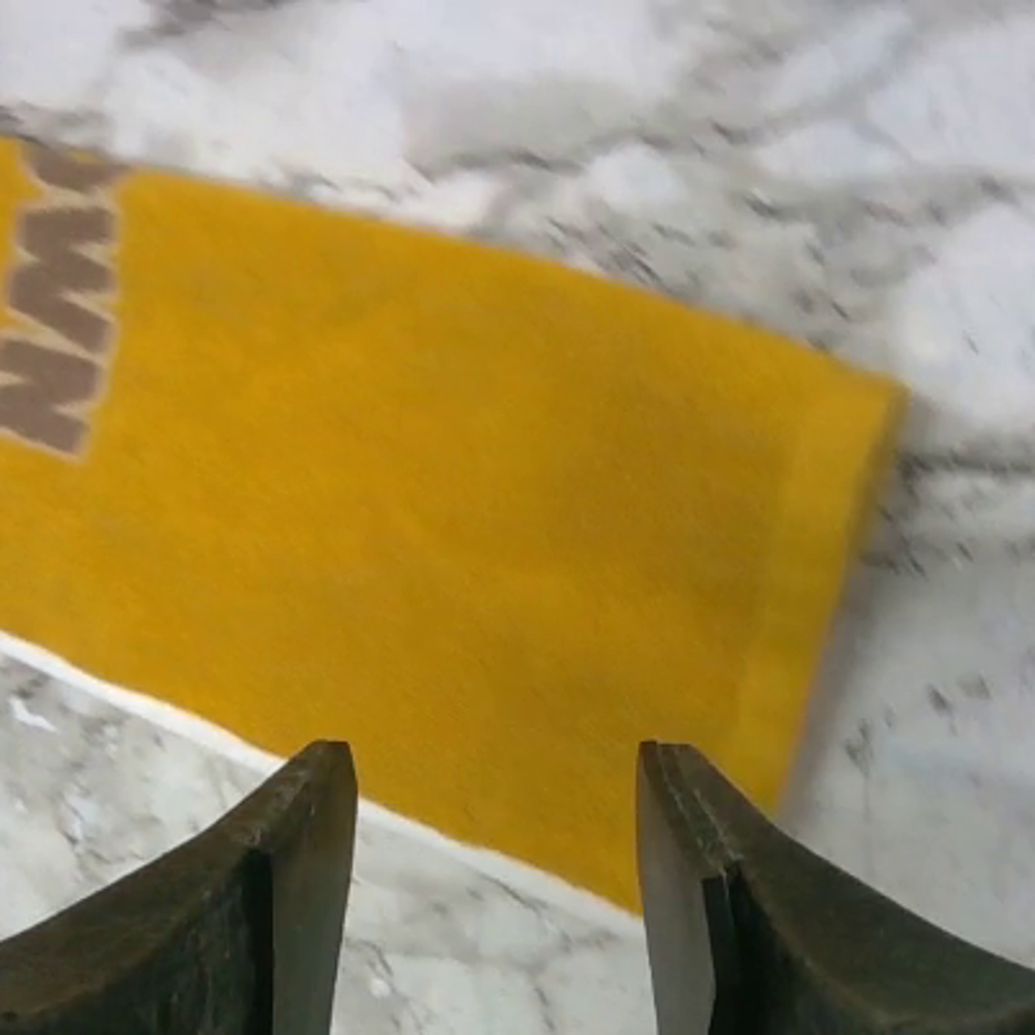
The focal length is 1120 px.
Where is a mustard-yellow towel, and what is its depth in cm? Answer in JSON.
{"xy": [392, 490], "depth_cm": 24.8}
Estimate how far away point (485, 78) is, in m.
0.241
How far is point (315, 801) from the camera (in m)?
0.122
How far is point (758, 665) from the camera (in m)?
0.215
